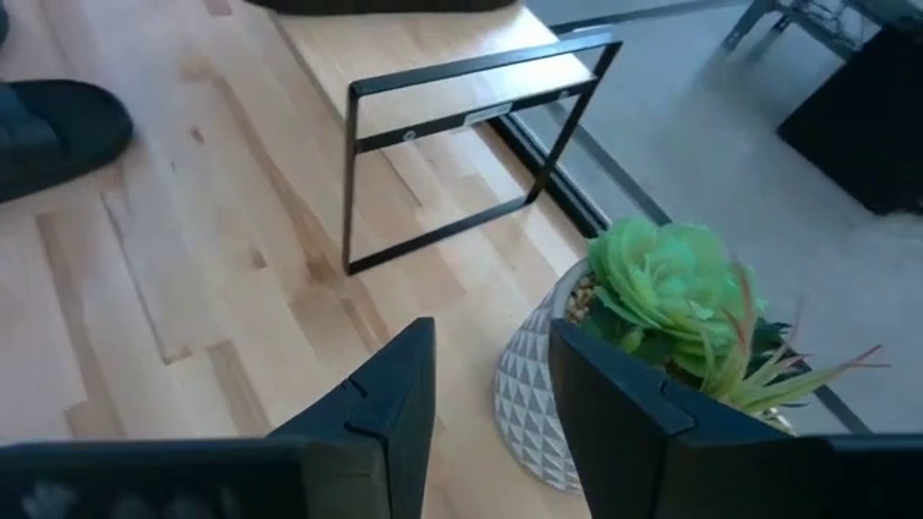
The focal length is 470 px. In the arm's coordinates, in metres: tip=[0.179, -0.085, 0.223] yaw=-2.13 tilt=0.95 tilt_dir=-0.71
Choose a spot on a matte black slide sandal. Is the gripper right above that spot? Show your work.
Matte black slide sandal: at (65, 121)
Going straight down, the gripper lands at: (398, 484)
Offset right in the picture ≈ -0.288 m
Offset up in the picture ≈ 0.248 m
Picture right, in the arm's axes = (cos(yaw), sin(yaw)) = (cos(-2.13), sin(-2.13)) = (-0.531, -0.848)
Picture up, in the arm's axes = (-sin(yaw), cos(yaw)) = (0.848, -0.531)
Move = offset right * picture right + offset up * picture up = -0.288 * (-0.531, -0.848) + 0.248 * (0.848, -0.531) = (0.363, 0.113) m
Goal = tip + move = (0.179, -0.085) + (0.363, 0.113) = (0.542, 0.028) m
Distance to move = sqrt(0.363^2 + 0.113^2) = 0.380 m
Lined up (within 0.02 m)? 0.380 >= 0.02, so no
